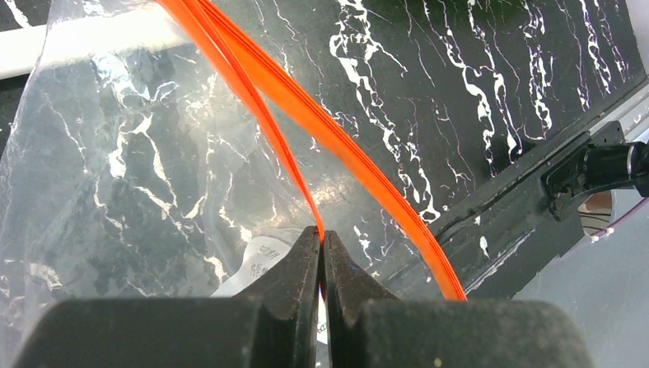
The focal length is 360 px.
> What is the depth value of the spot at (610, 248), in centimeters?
54 cm.
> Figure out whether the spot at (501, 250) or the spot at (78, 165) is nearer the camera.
The spot at (78, 165).
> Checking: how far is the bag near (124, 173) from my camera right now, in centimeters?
26 cm.
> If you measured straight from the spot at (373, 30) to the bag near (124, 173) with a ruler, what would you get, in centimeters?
26 cm.
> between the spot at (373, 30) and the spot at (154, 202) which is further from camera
The spot at (373, 30).
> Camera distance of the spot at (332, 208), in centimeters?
34 cm.
